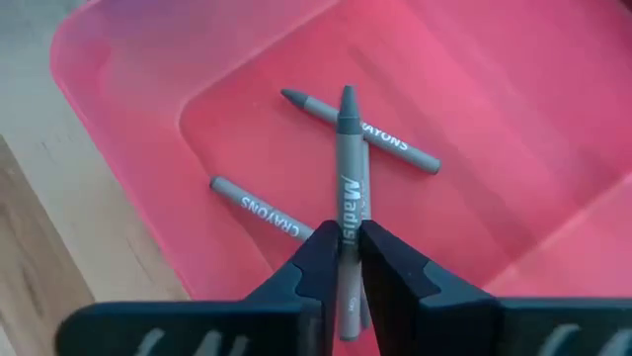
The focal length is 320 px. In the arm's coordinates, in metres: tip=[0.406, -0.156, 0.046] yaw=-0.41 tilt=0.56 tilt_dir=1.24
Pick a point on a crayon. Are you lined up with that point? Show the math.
Crayon: at (345, 188)
Going straight down, the gripper lands at: (348, 236)
Error right in the image ≈ -0.003 m
Error up in the image ≈ 0.014 m
Image right, in the arm's axes = (cos(yaw), sin(yaw)) = (cos(-0.41), sin(-0.41)) = (0.917, -0.399)
Image up, in the arm's axes = (-sin(yaw), cos(yaw)) = (0.399, 0.917)
Move = error right · image right + error up · image up = -0.003 · (0.917, -0.399) + 0.014 · (0.399, 0.917) = (0.003, 0.014) m
New position = tip + move = (0.406, -0.156) + (0.003, 0.014) = (0.409, -0.142) m
Distance to move = √(0.003² + 0.014²) = 0.014 m
Lined up (within 0.02 m)? 0.014 < 0.02, so yes
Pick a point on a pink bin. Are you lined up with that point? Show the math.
Pink bin: at (118, 89)
Going straight down, the gripper lands at: (348, 236)
Error right in the image ≈ -0.122 m
Error up in the image ≈ 0.077 m
Image right, in the arm's axes = (cos(yaw), sin(yaw)) = (cos(-0.41), sin(-0.41)) = (0.917, -0.399)
Image up, in the arm's axes = (-sin(yaw), cos(yaw)) = (0.399, 0.917)
Move = error right · image right + error up · image up = -0.122 · (0.917, -0.399) + 0.077 · (0.399, 0.917) = (-0.081, 0.119) m
New position = tip + move = (0.406, -0.156) + (-0.081, 0.119) = (0.325, -0.037) m
Distance to move = √((-0.081)² + 0.119²) = 0.144 m
Lined up (within 0.02 m)? 0.144 ≥ 0.02, so no
